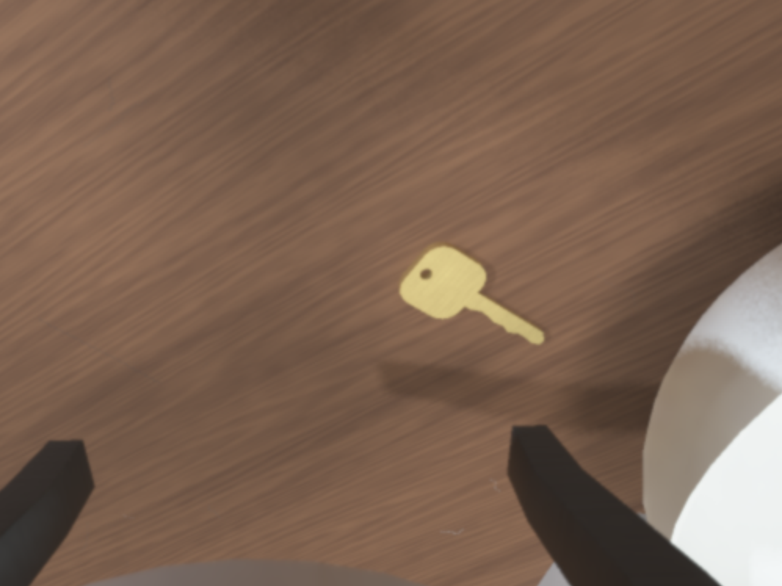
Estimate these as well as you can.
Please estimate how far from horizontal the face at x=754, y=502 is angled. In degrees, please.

48

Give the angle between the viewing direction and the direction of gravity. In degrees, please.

35

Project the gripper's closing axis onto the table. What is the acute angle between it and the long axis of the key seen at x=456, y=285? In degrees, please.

36

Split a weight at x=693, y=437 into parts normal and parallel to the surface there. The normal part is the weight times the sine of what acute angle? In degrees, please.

6

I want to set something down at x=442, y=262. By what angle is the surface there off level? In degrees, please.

0

